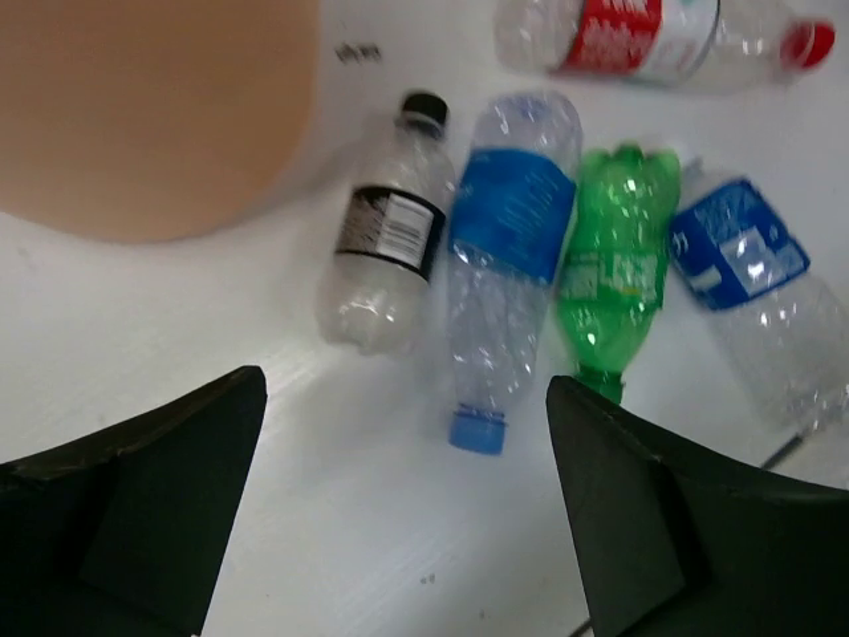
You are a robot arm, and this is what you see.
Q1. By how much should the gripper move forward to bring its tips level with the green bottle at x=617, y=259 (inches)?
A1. The green bottle at x=617, y=259 is 5.4 inches ahead.

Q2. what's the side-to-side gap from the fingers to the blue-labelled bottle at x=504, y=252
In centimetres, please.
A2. Approximately 5.0 centimetres right.

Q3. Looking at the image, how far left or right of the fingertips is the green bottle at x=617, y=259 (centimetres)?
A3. Close to 11.6 centimetres right.

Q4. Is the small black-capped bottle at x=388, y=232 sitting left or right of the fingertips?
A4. Left, no doubt.

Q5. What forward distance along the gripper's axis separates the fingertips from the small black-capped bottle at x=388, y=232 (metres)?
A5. The small black-capped bottle at x=388, y=232 is 0.123 metres ahead.

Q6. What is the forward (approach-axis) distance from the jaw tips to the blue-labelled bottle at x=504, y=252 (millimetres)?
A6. 138 millimetres from the fingertips.

